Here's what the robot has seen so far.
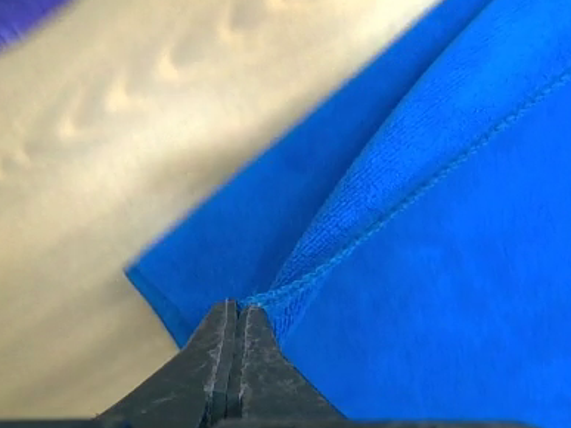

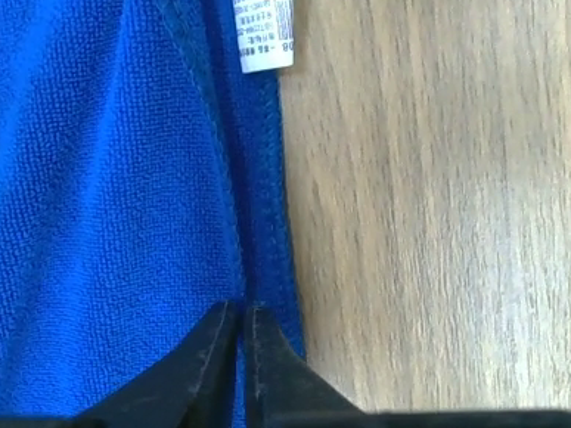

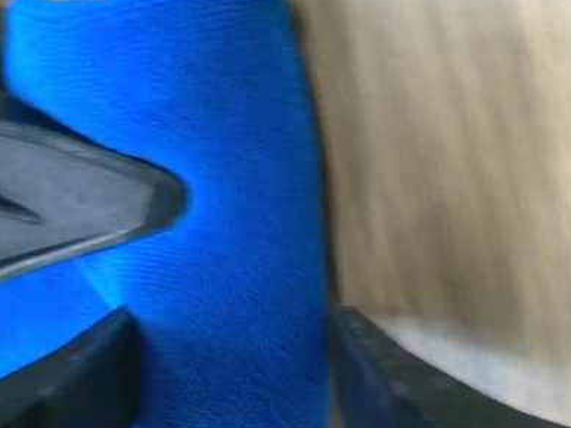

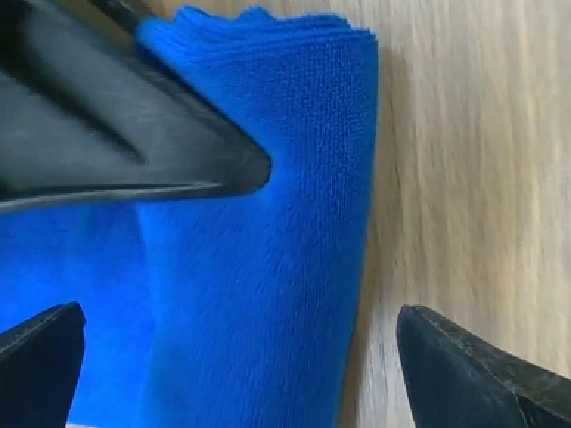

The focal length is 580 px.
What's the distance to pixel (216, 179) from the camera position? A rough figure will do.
143 mm.
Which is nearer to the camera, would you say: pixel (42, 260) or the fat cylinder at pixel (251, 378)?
The fat cylinder at pixel (251, 378).
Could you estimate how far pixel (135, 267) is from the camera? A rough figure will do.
209 mm.
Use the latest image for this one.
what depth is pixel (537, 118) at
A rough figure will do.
163 mm.
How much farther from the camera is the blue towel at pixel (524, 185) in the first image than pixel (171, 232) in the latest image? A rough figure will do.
88 mm.
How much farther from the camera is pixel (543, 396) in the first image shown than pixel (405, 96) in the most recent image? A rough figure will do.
78 mm.
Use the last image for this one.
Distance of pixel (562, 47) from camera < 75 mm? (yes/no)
No.
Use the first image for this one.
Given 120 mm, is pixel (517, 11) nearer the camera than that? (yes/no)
No.
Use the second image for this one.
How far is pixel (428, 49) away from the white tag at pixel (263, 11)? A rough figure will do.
41 mm.
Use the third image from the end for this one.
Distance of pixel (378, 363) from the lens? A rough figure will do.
157 mm.
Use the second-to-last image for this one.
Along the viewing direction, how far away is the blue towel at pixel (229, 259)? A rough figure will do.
130 mm.
